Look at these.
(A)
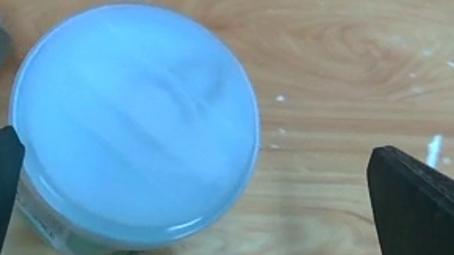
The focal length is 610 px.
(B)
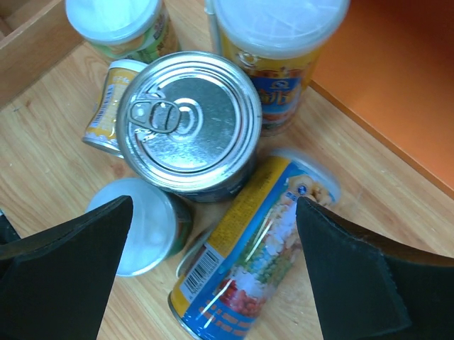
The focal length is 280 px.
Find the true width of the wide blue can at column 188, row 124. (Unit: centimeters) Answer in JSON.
{"estimate_cm": 8.8}
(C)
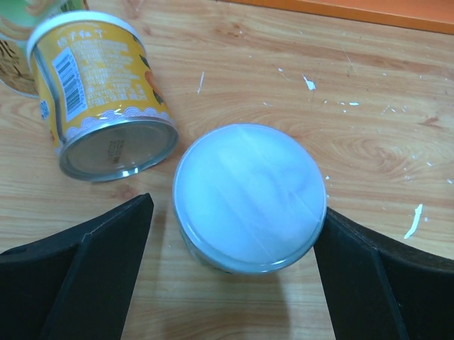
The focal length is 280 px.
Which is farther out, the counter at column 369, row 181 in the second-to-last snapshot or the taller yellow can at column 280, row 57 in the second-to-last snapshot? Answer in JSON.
{"estimate": "counter"}
